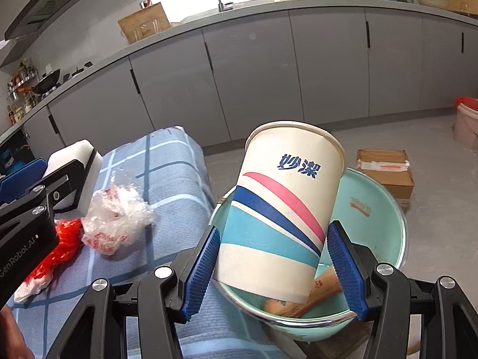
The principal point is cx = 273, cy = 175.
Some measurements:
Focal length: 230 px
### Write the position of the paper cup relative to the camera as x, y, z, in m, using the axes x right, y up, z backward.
(0.001, -0.029, -0.095)

